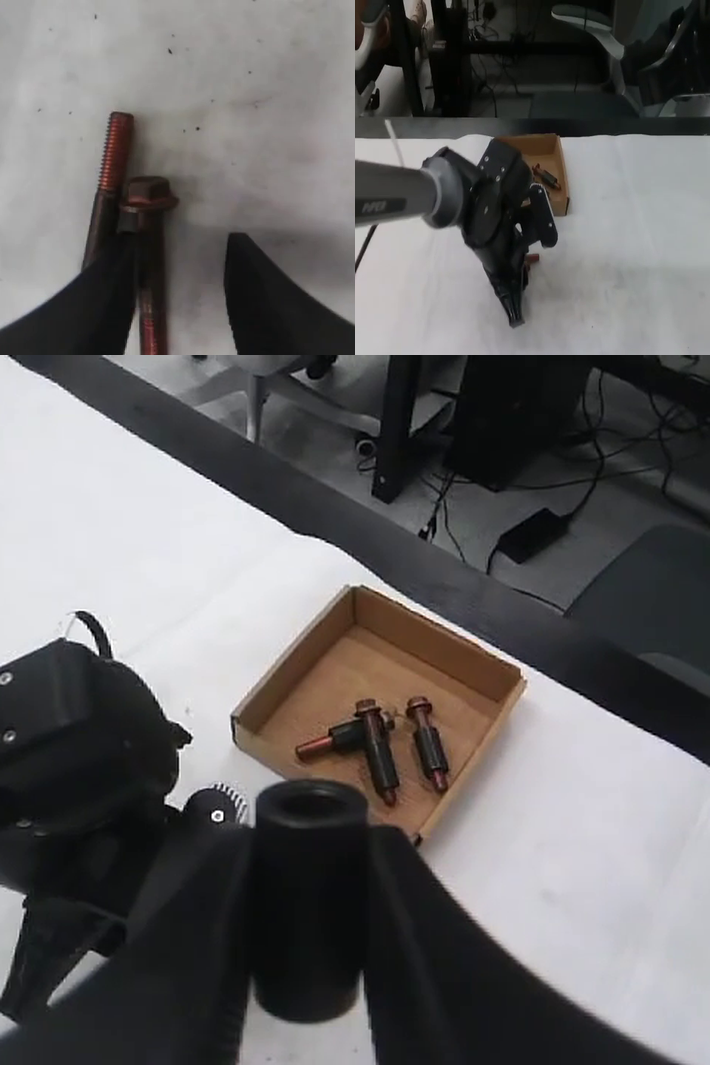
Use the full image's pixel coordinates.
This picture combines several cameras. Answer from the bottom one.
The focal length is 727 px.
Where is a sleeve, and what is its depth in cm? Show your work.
Position in the image: (305, 946)
Opposite edges: (305, 1023), (312, 780)
Size in pixels = sqrt((312 - 305)^2 + (1023 - 780)^2) = 243 px
Physical size ≈ 3.6 cm
Distance = focal length * physical size / size in pixels = 727 * 3.6 / 243 = 10.8 cm
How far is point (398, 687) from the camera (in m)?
0.557
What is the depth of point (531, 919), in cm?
46.2
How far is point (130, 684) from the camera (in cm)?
30.0
